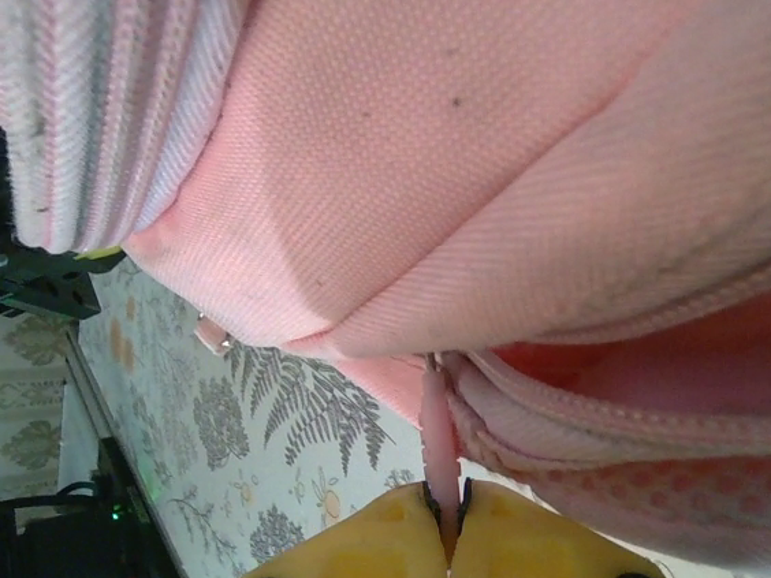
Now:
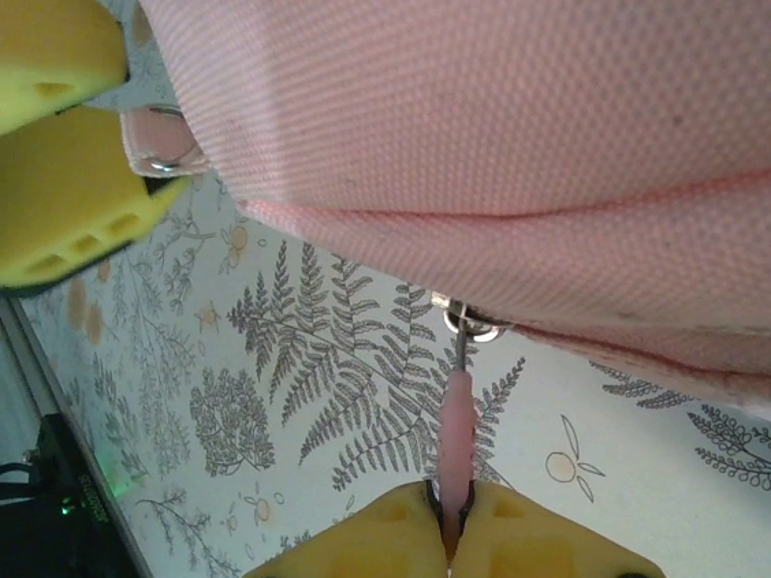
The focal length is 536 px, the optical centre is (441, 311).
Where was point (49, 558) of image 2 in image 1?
[105, 555]
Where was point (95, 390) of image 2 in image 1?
[133, 412]
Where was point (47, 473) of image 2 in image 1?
[104, 487]
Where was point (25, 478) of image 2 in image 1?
[89, 493]
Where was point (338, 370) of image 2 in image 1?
[281, 365]
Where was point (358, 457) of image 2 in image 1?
[299, 434]
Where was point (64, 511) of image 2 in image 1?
[115, 517]
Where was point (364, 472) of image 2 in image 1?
[304, 446]
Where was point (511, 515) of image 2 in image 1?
on the gripper
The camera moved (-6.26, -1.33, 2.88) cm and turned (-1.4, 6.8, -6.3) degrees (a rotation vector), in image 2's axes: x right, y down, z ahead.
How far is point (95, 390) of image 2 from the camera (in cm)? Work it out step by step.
Same point in image 1: (133, 412)
Lens distortion: small
Without the rotation = (133, 412) rotated by (1.4, -6.8, 6.3) degrees = (34, 366)
Shift in x = 34 − 95 = -61 px
Pixels from centre = 34 − 441 = -407 px
Depth = (focal length × move right − pixels from centre × move ahead) / shift = (536 × (-6.26) − (-407) × 2.88) / (-61) = (-3355.36 − (-1172.16)) / (-61) = -2183.2 / (-61) = 35.8 cm
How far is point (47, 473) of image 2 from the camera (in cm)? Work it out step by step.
Same point in image 1: (104, 487)
Lens distortion: small
Without the rotation = (104, 487) rotated by (1.4, -6.8, 6.3) degrees = (-8, 443)
Shift in x = -8 − 47 = -55 px
Pixels from centre = -8 − 441 = -449 px
Depth = (focal length × move right − pixels from centre × move ahead) / shift = (536 × (-6.26) − (-449) × 2.88) / (-55) = (-3355.36 − (-1293.12)) / (-55) = -2062.24 / (-55) = 37.5 cm
